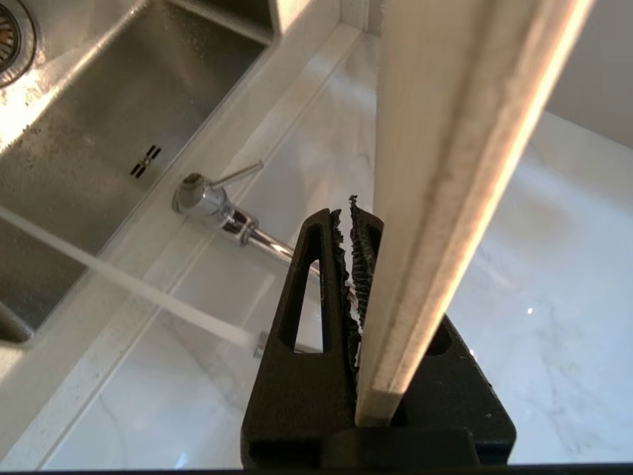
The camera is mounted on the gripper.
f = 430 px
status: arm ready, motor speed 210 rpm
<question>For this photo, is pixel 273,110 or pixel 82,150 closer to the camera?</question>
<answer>pixel 82,150</answer>
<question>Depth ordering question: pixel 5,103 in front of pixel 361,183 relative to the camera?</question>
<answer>Yep</answer>
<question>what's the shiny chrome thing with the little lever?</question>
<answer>a faucet</answer>
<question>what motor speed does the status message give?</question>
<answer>210 rpm</answer>
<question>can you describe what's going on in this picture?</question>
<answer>a black gripper with worn, ragged inner edges is in front of the camera, with a long pale bar running up from it. behind it there's a stainless steel sink with a chrome faucet, next to a glossy white marble-look surface. a thin whitish hose or tube also stretches over toward the sink.</answer>
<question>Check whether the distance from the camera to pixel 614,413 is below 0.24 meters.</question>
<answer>Nope</answer>
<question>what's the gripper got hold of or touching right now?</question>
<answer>a long, pale flat-sided bar</answer>
